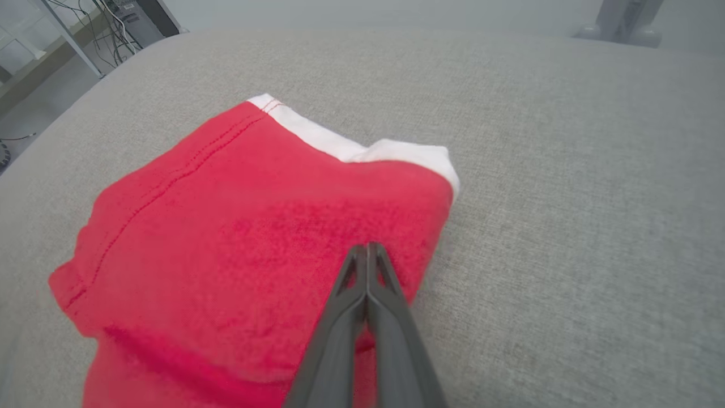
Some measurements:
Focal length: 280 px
The spot at pixel (613,224) to the spot at pixel (250,77), how far? I need it in cm. Round it.
Answer: 30 cm
Which is the more faraway one, the spot at pixel (229,37) or the spot at pixel (351,81)?
Answer: The spot at pixel (229,37)
What depth does the camera see the spot at pixel (250,77) at? I need it in cm. Round it.
Answer: 27 cm
The spot at pixel (351,81) and the spot at pixel (229,37): distance? I need it in cm. Round it.
Answer: 21 cm
Distance of the spot at pixel (243,162) from camera < 40 cm?
Answer: Yep
What distance is the spot at pixel (475,169) from the camera at? I need it in cm. Round it.
Answer: 16 cm
